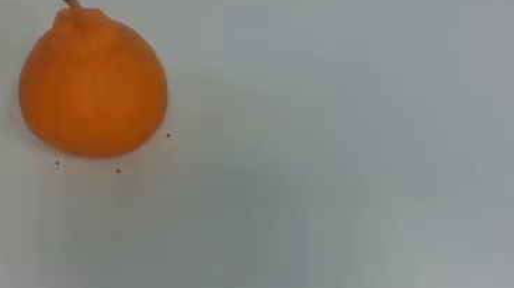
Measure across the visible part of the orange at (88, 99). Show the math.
Actual span ≈ 7.6 cm
Endpoints: (60, 150), (130, 27)
Span in the image = √((130 − 60)² + (150 − 27)²) = 142 px
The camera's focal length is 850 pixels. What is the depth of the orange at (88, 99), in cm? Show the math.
Depth = focal length × actual span / span in the image = 850 × 7.6 / 142 = 45.5 cm
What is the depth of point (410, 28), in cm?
56.1
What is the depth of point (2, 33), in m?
0.552
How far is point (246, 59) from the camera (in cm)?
54.1
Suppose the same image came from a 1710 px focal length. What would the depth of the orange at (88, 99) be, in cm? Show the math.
Depth = focal length × actual span / span in the image = 1710 × 7.6 / 142 = 91.5 cm
